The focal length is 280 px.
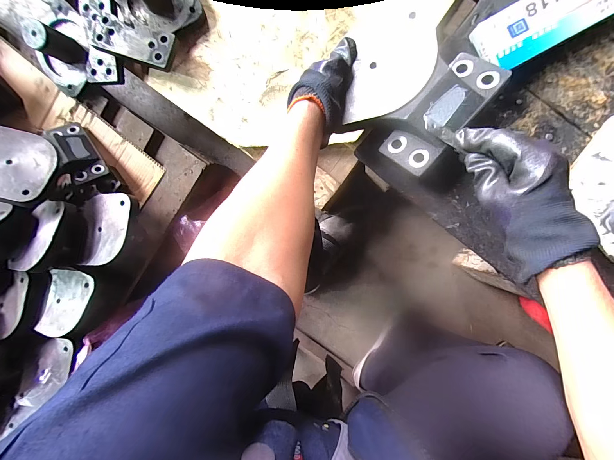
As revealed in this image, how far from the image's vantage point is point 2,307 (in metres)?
0.489

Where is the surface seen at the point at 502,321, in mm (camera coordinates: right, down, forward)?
(409, 193, 589)

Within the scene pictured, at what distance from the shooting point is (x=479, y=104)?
0.987 feet

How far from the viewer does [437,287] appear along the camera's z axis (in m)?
0.654

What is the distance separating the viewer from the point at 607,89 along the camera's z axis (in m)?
0.322

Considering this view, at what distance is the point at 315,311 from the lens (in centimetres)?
69.0

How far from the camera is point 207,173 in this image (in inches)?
23.32

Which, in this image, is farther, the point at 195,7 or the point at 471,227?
the point at 195,7

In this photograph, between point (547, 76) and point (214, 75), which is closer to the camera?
point (547, 76)

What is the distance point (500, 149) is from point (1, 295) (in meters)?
0.770

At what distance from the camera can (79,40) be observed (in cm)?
51.2

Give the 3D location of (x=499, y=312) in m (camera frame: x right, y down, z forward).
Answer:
(0.407, 0.175, 0.594)

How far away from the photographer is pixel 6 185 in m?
0.420

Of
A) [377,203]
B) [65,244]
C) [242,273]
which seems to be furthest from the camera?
[377,203]

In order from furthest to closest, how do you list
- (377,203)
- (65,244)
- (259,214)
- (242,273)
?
(377,203) → (65,244) → (259,214) → (242,273)

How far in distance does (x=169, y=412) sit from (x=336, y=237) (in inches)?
21.14

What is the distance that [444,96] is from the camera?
0.994 feet

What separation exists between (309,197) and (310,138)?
73mm

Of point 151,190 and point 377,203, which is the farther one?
point 377,203

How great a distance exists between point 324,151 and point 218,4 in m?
0.326

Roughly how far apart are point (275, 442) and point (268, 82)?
0.532 metres

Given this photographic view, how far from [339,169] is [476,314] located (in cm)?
44.1

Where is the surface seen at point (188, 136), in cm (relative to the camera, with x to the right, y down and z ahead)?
(-27.6, -21.7, 65.3)
